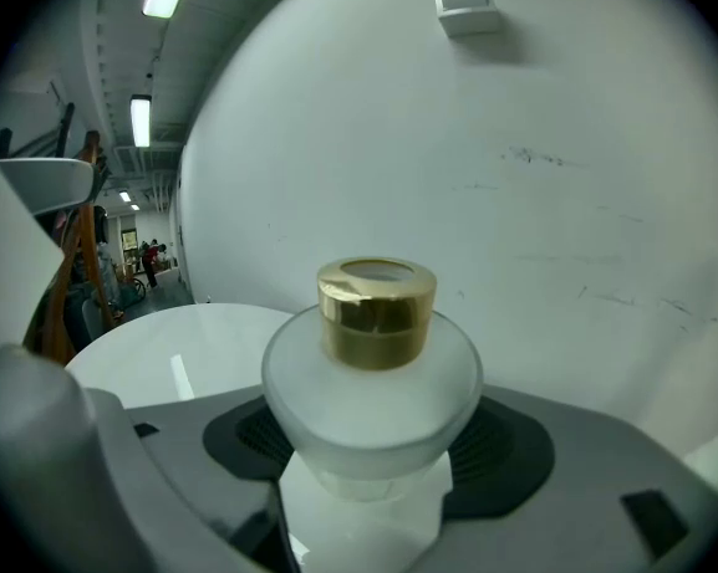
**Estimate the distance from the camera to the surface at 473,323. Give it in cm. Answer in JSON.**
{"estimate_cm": 23.7}

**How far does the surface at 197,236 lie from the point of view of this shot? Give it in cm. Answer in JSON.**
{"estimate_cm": 122.7}

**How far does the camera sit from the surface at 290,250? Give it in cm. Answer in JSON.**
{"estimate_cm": 46.3}

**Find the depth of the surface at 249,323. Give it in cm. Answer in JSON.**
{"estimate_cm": 42.2}

